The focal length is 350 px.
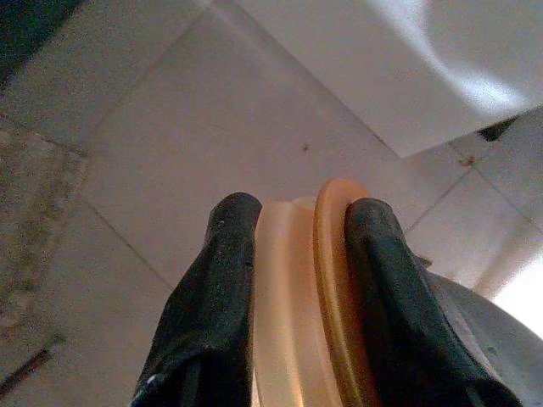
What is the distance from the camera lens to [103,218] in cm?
71.6

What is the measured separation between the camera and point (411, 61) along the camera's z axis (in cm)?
35.9

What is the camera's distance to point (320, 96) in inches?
26.38

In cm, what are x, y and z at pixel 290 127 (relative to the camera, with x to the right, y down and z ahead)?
(3.1, -14.7, 67.4)

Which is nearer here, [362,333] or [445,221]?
[362,333]

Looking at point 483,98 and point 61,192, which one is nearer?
point 483,98

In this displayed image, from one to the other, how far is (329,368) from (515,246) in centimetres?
72.6

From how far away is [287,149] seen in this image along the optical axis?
0.674 metres

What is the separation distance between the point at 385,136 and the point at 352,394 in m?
0.617

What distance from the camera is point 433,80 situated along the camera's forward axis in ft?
1.171

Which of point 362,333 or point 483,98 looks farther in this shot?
point 483,98

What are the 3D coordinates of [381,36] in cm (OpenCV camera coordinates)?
(11.3, -17.7, 36.6)

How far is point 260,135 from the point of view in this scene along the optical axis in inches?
26.79

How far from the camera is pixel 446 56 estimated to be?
1.010 ft

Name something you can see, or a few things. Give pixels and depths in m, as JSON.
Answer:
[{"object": "tiled floor", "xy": [170, 153], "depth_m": 0.702}]

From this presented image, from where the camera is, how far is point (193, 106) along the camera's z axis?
2.287ft

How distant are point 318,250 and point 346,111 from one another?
0.625 metres

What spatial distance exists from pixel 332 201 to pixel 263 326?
4.1 centimetres
